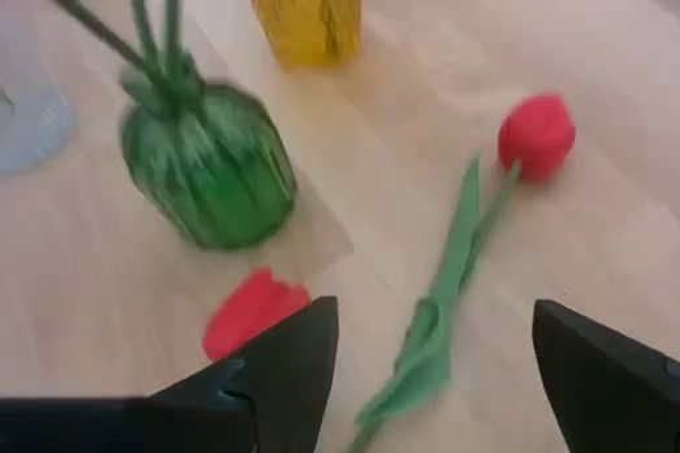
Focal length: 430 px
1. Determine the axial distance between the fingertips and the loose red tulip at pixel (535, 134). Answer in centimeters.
Roughly 10.5 centimeters
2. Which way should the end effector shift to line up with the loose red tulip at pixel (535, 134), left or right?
Right
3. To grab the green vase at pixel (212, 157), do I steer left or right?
Left
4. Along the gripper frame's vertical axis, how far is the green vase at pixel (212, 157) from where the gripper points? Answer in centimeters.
2.8 centimeters up
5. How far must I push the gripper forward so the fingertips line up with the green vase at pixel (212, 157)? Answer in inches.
Roughly 2.6 inches
